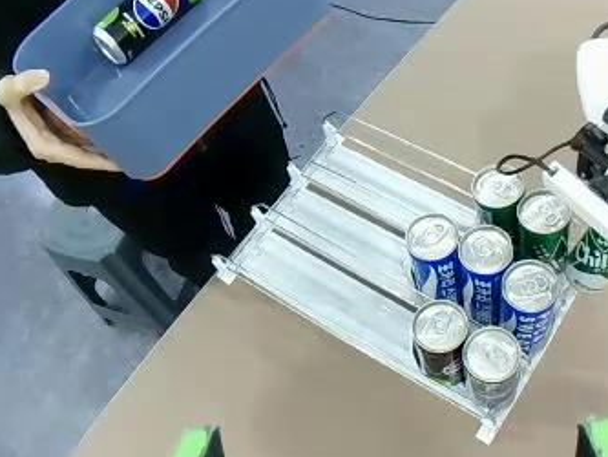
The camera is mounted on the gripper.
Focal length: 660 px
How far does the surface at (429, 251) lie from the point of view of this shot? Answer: The camera is separated from the surface at (429, 251) by 23.7 inches.
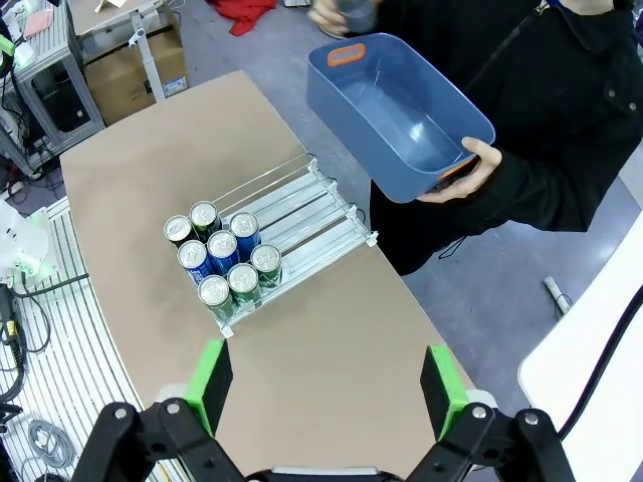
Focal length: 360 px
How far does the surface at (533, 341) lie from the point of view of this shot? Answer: The camera is separated from the surface at (533, 341) by 67.2 inches.
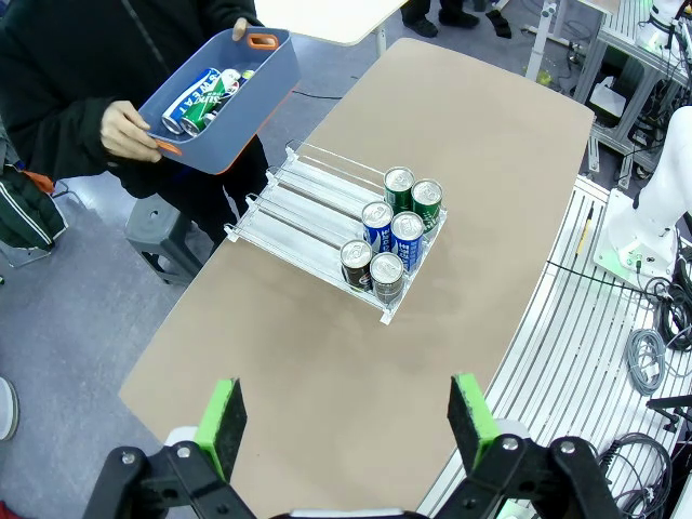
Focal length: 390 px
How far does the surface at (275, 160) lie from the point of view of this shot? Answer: The camera is separated from the surface at (275, 160) by 80.6 inches.
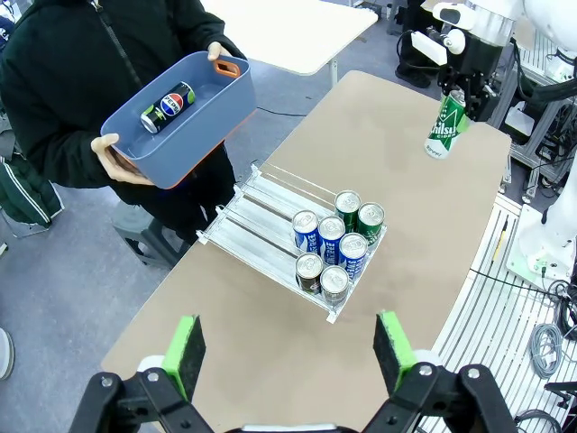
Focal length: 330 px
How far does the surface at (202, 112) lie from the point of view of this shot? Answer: The camera is separated from the surface at (202, 112) by 21.0 inches.
